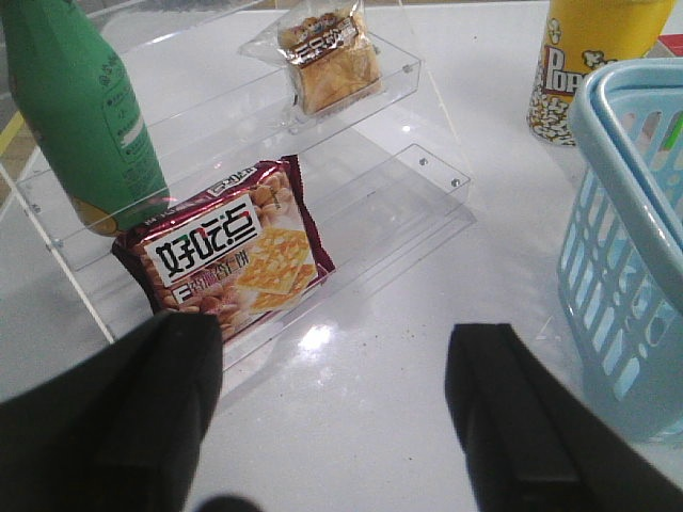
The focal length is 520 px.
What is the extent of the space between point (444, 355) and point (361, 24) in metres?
0.28

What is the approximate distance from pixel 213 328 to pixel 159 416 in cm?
2.8

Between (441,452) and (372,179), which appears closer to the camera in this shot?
(441,452)

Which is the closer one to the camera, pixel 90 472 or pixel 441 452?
pixel 90 472

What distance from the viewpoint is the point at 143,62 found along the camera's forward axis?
74.7 centimetres

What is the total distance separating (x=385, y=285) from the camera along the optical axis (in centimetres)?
47.1

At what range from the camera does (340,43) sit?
1.428 ft

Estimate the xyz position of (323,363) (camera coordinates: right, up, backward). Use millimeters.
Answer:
(-15, -105, -420)

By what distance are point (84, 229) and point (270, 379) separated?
17.5 centimetres

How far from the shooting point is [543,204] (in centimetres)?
53.3

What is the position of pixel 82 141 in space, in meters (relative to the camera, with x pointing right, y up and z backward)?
(-0.157, 0.055, -0.319)

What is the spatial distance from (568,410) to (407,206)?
0.46 m

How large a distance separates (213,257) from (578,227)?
272 mm

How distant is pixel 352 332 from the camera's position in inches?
17.27

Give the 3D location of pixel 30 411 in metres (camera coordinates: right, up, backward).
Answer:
(-0.044, -0.025, -0.075)

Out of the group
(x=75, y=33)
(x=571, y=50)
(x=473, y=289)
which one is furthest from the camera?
(x=571, y=50)

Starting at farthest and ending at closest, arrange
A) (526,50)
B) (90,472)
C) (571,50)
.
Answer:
(526,50)
(571,50)
(90,472)

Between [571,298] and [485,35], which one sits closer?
[571,298]

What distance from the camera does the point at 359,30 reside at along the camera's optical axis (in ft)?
1.45

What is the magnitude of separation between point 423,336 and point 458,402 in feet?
1.11

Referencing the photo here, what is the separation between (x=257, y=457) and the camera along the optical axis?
37.3 cm

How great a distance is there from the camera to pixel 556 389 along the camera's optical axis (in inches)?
3.48

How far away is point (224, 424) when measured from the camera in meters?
0.39
